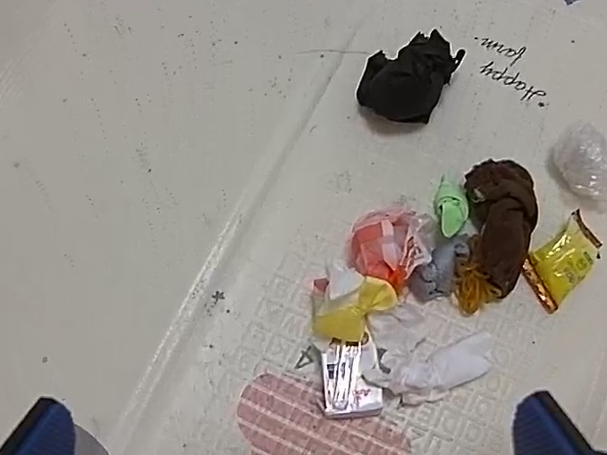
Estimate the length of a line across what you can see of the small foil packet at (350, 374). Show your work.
Physical size ≈ 6.2 cm
Edge pixels: (349, 343), (353, 417)
Apparent size = √((353 - 349)² + (417 - 343)²) = 74 px
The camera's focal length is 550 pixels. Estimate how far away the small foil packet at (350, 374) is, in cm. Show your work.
Depth = focal length · physical size / apparent size = 550 · 6.2 / 74 = 46.1 cm
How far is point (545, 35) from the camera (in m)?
0.590
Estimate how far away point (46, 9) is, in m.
0.657
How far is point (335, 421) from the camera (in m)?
0.464
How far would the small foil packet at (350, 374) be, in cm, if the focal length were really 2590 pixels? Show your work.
Depth = focal length · physical size / apparent size = 2590 · 6.2 / 74 = 217.0 cm
